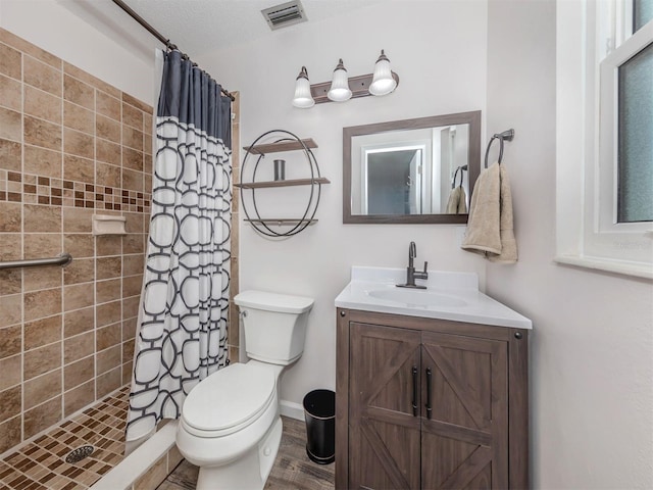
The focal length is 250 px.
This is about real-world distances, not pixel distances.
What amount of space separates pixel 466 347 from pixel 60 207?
7.19 ft

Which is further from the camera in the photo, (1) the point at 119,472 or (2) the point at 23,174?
(2) the point at 23,174

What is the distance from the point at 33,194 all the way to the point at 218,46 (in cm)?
146

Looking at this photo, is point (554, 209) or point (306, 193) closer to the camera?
point (554, 209)

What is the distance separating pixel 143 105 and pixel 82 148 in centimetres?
60

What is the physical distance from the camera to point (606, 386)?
2.04ft

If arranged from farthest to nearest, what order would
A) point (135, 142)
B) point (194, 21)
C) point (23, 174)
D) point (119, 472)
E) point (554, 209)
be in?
point (135, 142)
point (194, 21)
point (23, 174)
point (119, 472)
point (554, 209)

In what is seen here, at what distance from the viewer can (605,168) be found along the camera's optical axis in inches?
28.2

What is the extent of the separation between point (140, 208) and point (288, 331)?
150 cm

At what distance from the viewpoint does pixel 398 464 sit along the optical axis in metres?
0.99

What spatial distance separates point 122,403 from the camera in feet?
5.39

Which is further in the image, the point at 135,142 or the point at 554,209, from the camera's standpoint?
the point at 135,142

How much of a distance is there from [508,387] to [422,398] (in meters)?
0.30

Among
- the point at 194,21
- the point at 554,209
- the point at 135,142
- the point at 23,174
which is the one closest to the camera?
the point at 554,209

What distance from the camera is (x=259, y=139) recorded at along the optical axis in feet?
5.53

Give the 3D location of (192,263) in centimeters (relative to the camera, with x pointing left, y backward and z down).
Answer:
(72, -134, 10)

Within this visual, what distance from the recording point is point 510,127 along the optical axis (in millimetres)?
1083

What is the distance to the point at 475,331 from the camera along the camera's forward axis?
90 cm

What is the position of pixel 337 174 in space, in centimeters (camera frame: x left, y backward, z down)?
(-7, -153, -44)

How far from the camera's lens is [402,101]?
55.5 inches

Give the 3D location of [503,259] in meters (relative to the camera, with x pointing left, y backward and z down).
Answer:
(-0.74, -1.03, 0.06)

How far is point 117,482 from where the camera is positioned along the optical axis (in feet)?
3.34

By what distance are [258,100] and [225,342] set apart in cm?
168
